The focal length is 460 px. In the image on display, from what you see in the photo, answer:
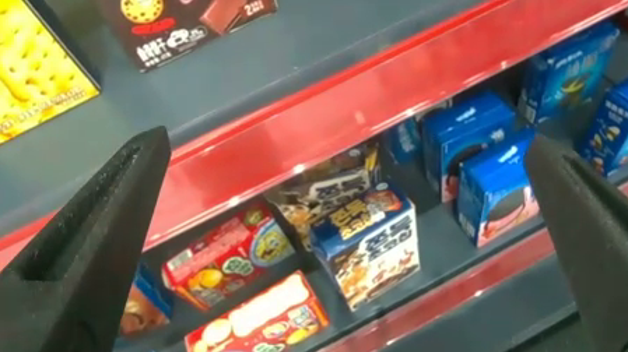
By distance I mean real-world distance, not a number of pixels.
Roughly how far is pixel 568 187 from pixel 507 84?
614mm

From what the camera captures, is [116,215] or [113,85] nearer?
[116,215]

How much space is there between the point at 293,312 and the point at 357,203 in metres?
0.146

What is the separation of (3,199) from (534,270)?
2.049 ft

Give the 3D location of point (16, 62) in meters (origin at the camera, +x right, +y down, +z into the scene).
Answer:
(-0.150, -0.057, 0.227)

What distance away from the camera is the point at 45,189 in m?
0.230

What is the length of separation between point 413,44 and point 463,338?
0.483 meters

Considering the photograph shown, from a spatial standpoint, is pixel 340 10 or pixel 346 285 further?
pixel 346 285

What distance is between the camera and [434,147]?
1.877ft

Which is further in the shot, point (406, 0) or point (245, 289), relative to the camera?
point (245, 289)

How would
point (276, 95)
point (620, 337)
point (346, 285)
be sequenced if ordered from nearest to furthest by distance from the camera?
point (620, 337), point (276, 95), point (346, 285)

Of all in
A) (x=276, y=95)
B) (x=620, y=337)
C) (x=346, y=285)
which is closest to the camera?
(x=620, y=337)

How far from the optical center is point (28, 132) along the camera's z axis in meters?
0.256

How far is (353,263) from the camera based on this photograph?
1.612 feet

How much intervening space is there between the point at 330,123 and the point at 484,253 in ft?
1.357

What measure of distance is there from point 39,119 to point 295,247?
1.401 feet

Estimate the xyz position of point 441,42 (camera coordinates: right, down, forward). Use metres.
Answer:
(0.069, -0.072, 0.245)

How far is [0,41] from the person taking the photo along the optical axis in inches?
8.55

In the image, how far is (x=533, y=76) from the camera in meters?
0.595

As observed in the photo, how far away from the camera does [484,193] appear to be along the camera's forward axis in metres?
0.504

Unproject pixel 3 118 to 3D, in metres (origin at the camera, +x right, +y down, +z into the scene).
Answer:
(-0.168, -0.032, 0.245)

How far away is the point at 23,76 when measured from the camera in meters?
0.233

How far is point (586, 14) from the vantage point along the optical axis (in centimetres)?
26.7
